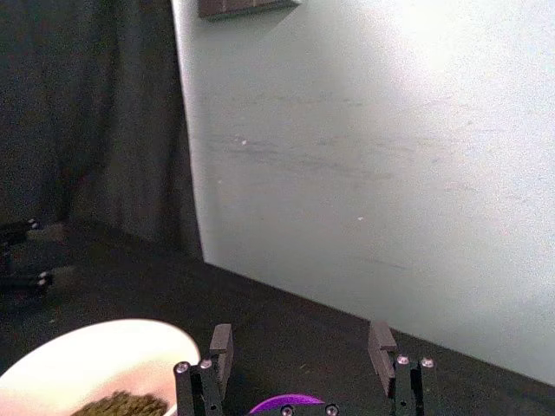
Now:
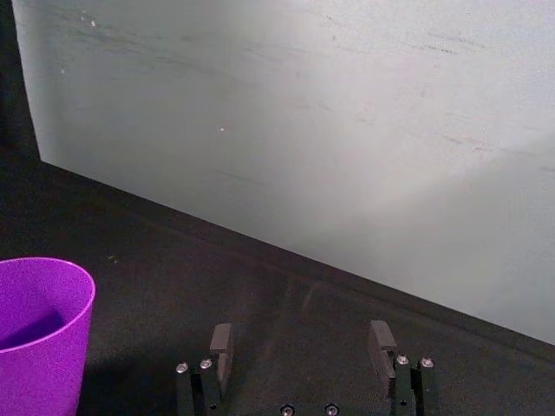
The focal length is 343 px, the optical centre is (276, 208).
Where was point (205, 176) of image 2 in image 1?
[346, 262]
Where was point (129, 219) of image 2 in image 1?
[303, 323]
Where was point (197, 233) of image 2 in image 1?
[366, 336]
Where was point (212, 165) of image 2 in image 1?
[353, 252]
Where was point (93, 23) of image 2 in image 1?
[243, 142]
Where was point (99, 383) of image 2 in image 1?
out of view
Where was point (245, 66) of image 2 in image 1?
[379, 159]
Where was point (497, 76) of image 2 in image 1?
out of view
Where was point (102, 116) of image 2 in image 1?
[251, 215]
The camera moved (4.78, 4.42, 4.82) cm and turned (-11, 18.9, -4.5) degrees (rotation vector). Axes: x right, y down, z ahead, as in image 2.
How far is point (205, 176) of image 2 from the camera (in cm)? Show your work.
In image 1: (346, 262)
Lens distortion: small
Corrected for the turn = (346, 262) rotated by (11, -18.9, 4.5) degrees = (230, 196)
Shift in x = 230 - 205 = 25 px
Pixels from centre = 230 - 276 = -46 px
Depth = (focal length * move right - pixels from centre * move ahead) / shift = (343 * 4.78 - (-46) * 4.82) / 25 = (1639.54 - (-221.72)) / 25 = 1861.26 / 25 = 74.5 cm
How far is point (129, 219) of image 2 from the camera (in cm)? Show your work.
In image 1: (303, 323)
Lens distortion: small
Corrected for the turn = (303, 323) rotated by (11, -18.9, 4.5) degrees = (182, 253)
Shift in x = 182 - 129 = 53 px
Pixels from centre = 182 - 276 = -94 px
Depth = (focal length * move right - pixels from centre * move ahead) / shift = (343 * 4.78 - (-94) * 4.82) / 53 = (1639.54 - (-453.08)) / 53 = 2092.62 / 53 = 39.5 cm
